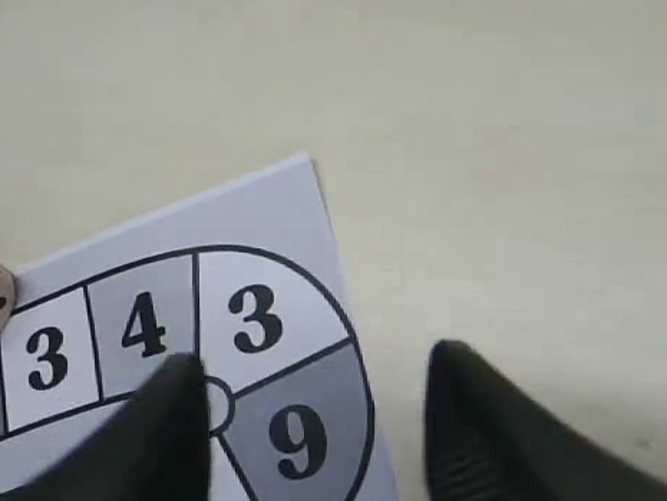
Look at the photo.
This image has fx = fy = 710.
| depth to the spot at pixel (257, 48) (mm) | 261 |
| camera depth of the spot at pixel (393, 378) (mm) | 221 |
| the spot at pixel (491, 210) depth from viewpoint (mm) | 220 |
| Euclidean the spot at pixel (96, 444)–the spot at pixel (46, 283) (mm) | 209 |
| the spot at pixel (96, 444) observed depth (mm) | 85 |
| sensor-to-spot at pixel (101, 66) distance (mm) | 287 |
